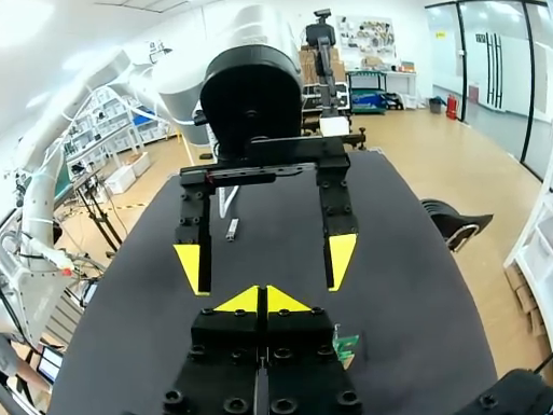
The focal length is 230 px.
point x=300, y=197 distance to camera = 49 centimeters
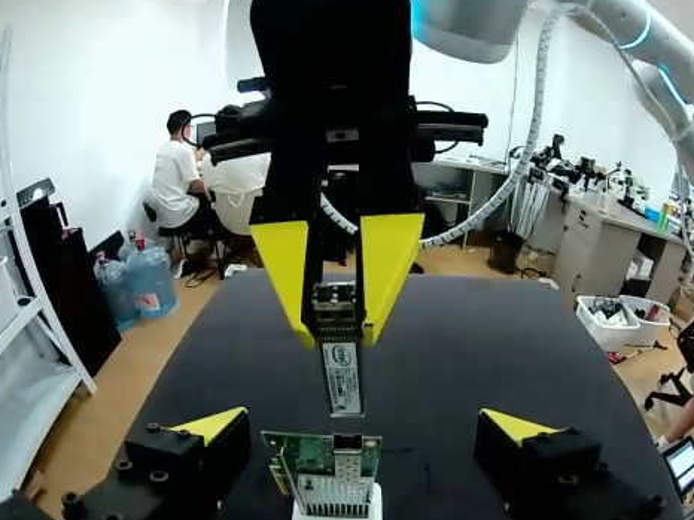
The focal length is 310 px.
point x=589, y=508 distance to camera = 3 centimeters
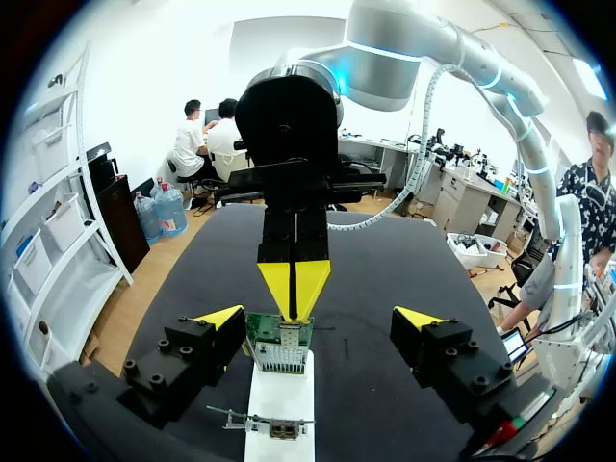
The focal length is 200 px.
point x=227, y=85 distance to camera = 209 centimeters
